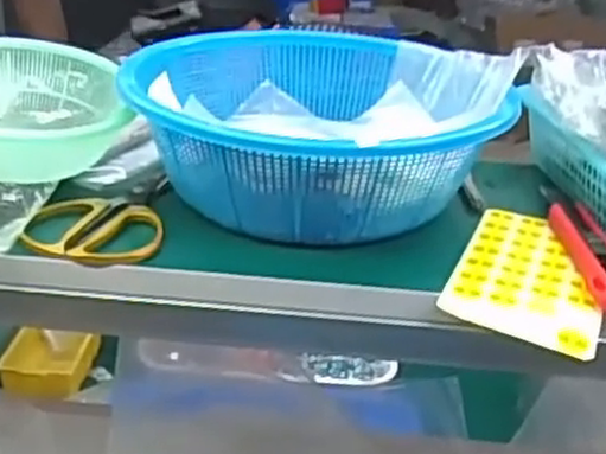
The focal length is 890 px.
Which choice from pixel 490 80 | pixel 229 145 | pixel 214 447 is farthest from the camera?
pixel 214 447

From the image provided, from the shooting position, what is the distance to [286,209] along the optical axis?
56.5cm

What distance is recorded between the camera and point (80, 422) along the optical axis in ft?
2.17

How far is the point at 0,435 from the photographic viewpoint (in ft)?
2.07

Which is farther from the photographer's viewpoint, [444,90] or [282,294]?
[444,90]

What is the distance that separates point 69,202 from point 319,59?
0.26m

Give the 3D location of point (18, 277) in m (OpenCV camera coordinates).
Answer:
(-0.174, 0.031, 0.544)

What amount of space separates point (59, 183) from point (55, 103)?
9.4 centimetres

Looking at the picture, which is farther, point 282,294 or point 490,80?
point 490,80

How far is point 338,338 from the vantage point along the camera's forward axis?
0.68 metres

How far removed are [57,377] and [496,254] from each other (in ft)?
2.30

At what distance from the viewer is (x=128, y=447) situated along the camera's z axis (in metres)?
0.69

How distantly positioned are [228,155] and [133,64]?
111 millimetres

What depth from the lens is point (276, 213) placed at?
56.9cm

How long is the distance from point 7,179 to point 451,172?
299mm

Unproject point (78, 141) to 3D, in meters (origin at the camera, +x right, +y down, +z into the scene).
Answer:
(-0.156, -0.059, 0.618)

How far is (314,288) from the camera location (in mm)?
560

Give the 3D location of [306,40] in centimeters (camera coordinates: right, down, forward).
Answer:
(0.3, -15.6, 74.7)

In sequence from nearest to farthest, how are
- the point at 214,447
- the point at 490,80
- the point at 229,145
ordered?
the point at 229,145, the point at 490,80, the point at 214,447

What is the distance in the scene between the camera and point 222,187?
57.2 cm

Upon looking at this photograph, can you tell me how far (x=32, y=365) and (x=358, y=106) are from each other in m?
0.64

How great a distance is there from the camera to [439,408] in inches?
30.58
